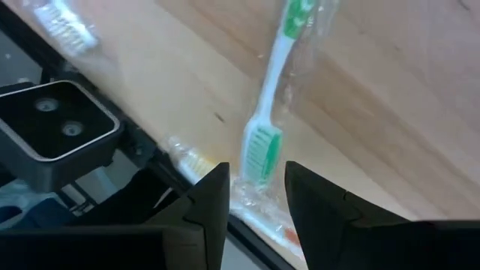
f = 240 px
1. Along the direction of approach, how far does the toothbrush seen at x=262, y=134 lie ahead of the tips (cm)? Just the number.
0.9
